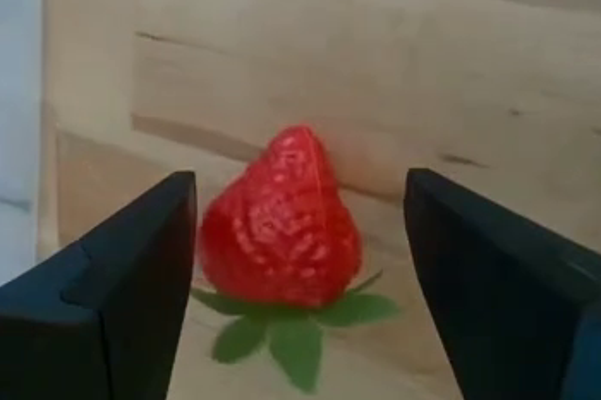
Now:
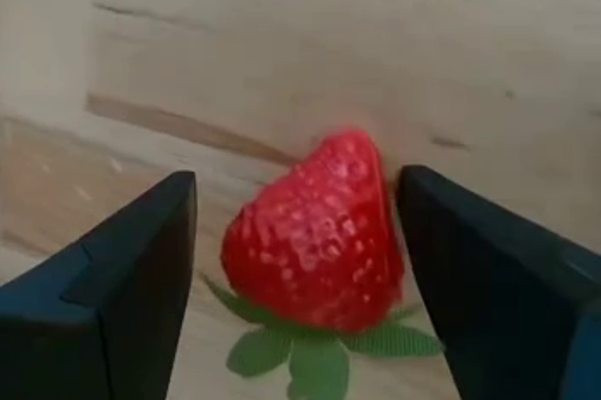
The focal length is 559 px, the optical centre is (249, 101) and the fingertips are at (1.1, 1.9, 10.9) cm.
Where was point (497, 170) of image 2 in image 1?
[506, 184]
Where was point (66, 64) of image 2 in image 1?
[113, 86]
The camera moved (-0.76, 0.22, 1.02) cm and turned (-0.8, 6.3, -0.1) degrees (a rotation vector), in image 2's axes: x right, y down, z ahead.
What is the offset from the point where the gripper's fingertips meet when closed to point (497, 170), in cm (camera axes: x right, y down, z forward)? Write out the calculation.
Match in image 1: (506, 184)
Lens distortion: small
Corrected for the turn = (506, 184) rotated by (0.8, -6.3, 0.1) degrees = (434, 173)
Shift in x = 434 - 497 = -63 px
Pixels from centre = 434 - 249 = 185 px
Depth = (focal length · move right - pixels from centre · move ahead) / shift = (559 · (-0.76) - 185 · 1.02) / (-63) = (-424.84 - 188.7) / (-63) = -613.54 / (-63) = 9.7 cm
Right of the camera = (x - centre x) · depth / focal length = (497 - 249) · 9.7 / 559 = 4.3 cm
Down from the camera = (y - centre y) · depth / focal length = (170 - 101) · 9.7 / 559 = 1.2 cm
Offset = (right, down, depth) - fingertips = (4.3, 1.2, 9.7) - (1.1, 1.9, 10.9) = (3.2, -0.7, -1.2) cm
Would closing now pinch that exact spot? maybe
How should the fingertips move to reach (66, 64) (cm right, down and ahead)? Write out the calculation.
Match in image 1: (113, 86)
Lens distortion: small
Corrected for the turn = (113, 86) rotated by (0.8, -6.3, 0.1) degrees = (46, 77)
Shift in x = 46 - 66 = -20 px
Pixels from centre = 46 - 249 = -203 px
Depth = (focal length · move right - pixels from centre · move ahead) / shift = (559 · (-0.76) - (-203) · 1.02) / (-20) = (-424.84 - (-207.06)) / (-20) = -217.78 / (-20) = 10.9 cm
Right of the camera = (x - centre x) · depth / focal length = (66 - 249) · 10.9 / 559 = -3.6 cm
Down from the camera = (y - centre y) · depth / focal length = (64 - 101) · 10.9 / 559 = -0.7 cm
Offset = (right, down, depth) - fingertips = (-3.6, -0.7, 10.9) - (1.1, 1.9, 10.9) = (-4.7, -2.6, 0.0) cm
Would closing now pinch that exact spot? no
